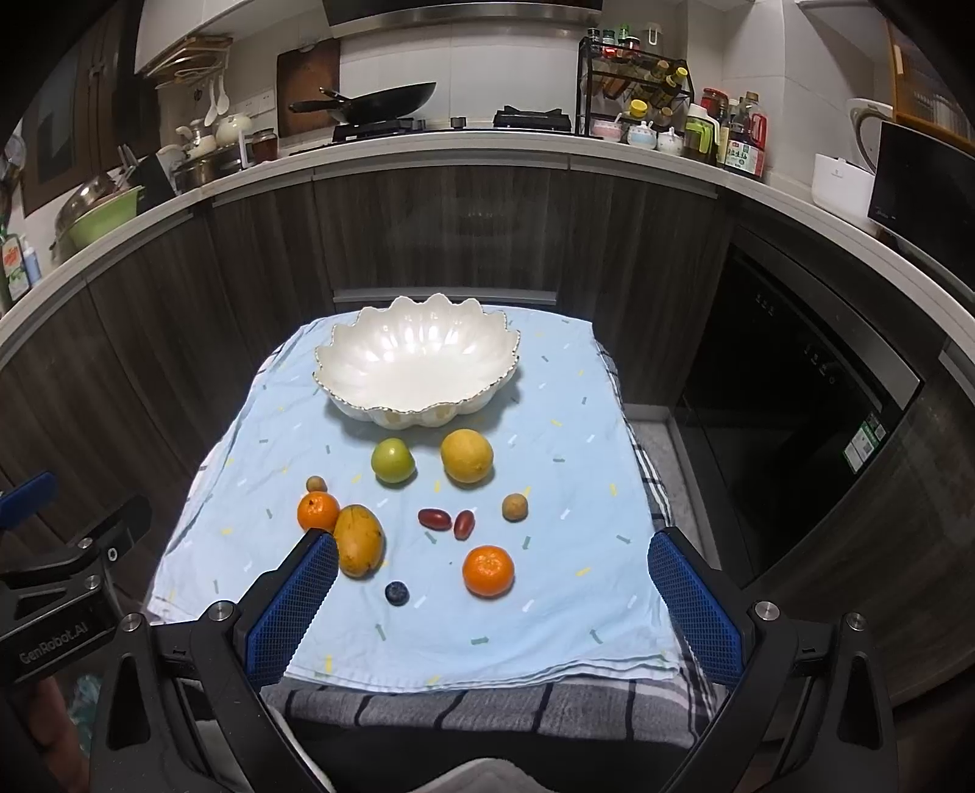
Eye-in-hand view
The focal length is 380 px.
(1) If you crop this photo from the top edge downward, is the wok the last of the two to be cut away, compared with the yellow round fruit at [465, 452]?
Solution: no
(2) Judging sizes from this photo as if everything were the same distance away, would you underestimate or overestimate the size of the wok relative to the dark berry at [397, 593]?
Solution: underestimate
